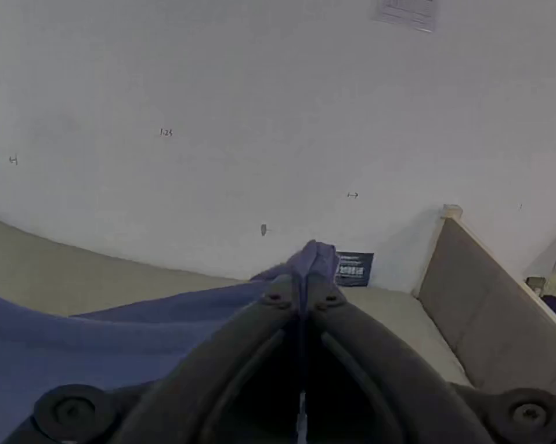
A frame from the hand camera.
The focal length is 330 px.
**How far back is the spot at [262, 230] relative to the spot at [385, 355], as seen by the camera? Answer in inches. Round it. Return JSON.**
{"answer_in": 40}

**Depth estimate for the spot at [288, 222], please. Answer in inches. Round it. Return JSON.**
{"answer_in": 43}

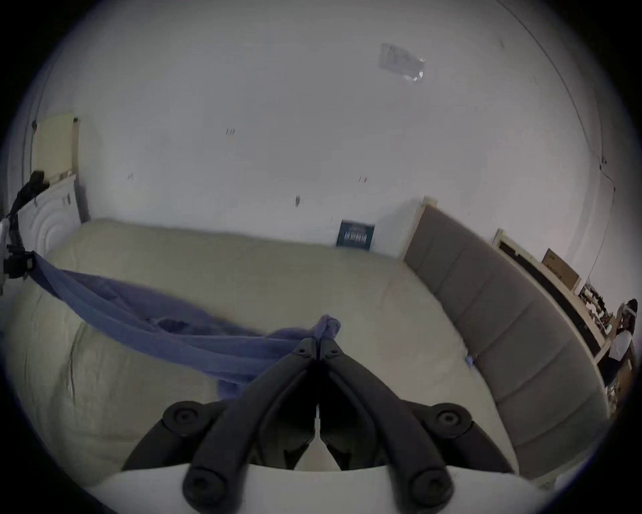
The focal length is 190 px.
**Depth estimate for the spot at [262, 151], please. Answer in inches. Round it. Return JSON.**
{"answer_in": 28}

